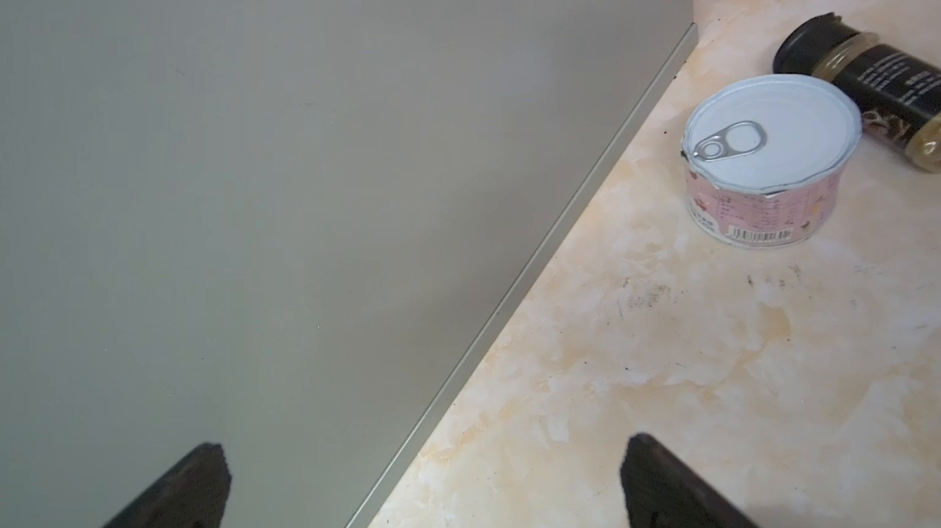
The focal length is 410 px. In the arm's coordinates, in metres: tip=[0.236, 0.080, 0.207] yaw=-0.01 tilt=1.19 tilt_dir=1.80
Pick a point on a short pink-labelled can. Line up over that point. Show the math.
Short pink-labelled can: at (771, 136)
Where the gripper would land: (603, 517)
Gap right in the picture ≈ 0.141 m
Gap up in the picture ≈ 0.151 m
Picture right, in the arm's axes = (cos(yaw), sin(yaw)) = (cos(-0.01), sin(-0.01)) = (1.000, -0.010)
Picture up, in the arm's axes = (-sin(yaw), cos(yaw)) = (0.010, 1.000)
Move = gap right × picture right + gap up × picture up = 0.141 × (1.000, -0.010) + 0.151 × (0.010, 1.000) = (0.143, 0.150) m
Target = tip + move = (0.236, 0.080) + (0.143, 0.150) = (0.379, 0.230) m
Distance to move = √(0.143² + 0.150²) = 0.207 m
Lined up already (within 0.02 m)? 0.207 ≥ 0.02, so no
